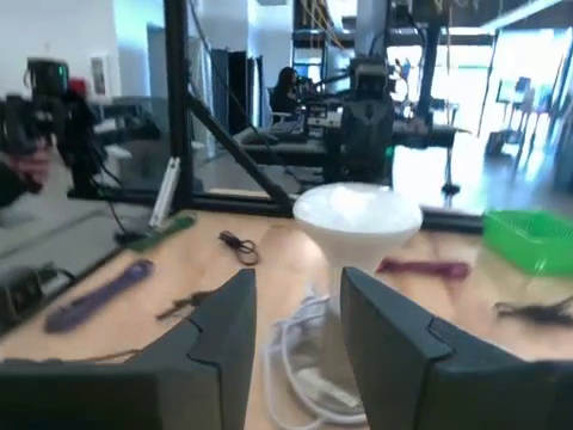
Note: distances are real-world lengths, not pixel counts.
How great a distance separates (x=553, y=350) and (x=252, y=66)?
4909 millimetres

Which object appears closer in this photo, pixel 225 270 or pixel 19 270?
pixel 19 270

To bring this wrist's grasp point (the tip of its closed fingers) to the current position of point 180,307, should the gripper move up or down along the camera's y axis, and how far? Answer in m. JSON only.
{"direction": "down", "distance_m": 0.089}

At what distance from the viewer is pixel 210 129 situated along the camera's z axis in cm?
74.9

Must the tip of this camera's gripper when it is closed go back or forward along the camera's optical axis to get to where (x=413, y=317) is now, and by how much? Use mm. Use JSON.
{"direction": "back", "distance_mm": 33}

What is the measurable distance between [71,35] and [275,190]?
495.3cm

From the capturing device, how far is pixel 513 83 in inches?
178.61

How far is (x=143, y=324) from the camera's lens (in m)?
0.414

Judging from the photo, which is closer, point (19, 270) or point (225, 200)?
point (19, 270)

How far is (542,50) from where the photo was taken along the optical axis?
432.6 cm

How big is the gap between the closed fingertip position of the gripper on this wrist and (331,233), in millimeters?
153

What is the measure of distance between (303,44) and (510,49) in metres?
2.326

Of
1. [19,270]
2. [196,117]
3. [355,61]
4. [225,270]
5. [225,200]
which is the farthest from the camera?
[225,200]

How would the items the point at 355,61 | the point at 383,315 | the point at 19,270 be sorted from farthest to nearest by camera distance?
the point at 355,61
the point at 19,270
the point at 383,315

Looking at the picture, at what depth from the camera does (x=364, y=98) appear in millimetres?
593

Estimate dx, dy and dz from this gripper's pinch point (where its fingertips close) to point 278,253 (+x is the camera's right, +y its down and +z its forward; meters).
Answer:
(-0.017, 0.042, 0.499)

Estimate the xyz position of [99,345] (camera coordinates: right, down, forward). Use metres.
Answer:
(-0.188, 0.131, 0.376)

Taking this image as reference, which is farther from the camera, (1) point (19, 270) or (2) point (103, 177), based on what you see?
(2) point (103, 177)

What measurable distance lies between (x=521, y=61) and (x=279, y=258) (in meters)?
4.998

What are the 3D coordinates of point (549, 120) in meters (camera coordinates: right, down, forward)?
(2.913, -1.052, 4.439)

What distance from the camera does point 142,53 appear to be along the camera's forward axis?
15.795 feet

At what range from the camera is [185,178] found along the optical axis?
79.1 centimetres

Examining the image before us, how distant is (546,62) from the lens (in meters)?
4.330

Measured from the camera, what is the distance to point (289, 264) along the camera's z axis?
57.3 centimetres

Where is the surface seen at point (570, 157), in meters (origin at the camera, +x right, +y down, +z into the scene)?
(3.117, -0.638, 4.419)

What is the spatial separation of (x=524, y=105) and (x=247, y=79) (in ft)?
10.657
